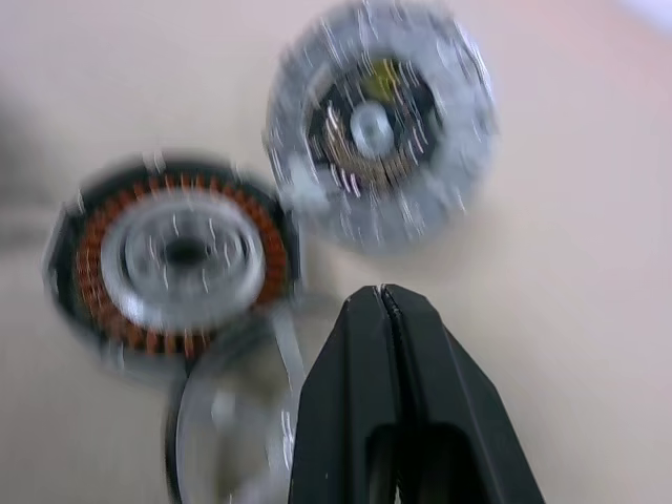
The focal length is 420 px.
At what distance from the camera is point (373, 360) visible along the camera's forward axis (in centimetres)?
6.6

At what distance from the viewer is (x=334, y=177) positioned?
0.169 metres

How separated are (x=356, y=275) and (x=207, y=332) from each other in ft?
0.251

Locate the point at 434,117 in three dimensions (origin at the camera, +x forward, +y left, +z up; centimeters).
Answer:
(14.9, -3.6, 4.8)

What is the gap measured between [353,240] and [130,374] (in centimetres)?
9.8

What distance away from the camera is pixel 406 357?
0.222 feet

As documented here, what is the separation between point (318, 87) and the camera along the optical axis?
0.548 feet

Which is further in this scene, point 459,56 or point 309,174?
point 309,174

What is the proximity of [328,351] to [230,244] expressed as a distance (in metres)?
0.105

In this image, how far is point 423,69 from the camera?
14.7 centimetres

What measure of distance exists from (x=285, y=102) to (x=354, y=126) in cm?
3.2

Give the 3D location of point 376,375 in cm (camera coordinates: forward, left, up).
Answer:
(6.4, -0.7, -1.9)

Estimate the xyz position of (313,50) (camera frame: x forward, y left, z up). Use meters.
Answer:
(0.164, 0.007, 0.079)

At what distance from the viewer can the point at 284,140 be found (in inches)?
6.90

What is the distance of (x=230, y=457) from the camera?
0.478 feet

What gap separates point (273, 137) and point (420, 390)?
14.0 cm

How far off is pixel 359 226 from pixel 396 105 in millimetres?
48

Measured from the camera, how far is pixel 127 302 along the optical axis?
0.484 ft

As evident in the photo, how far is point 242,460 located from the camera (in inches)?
5.75
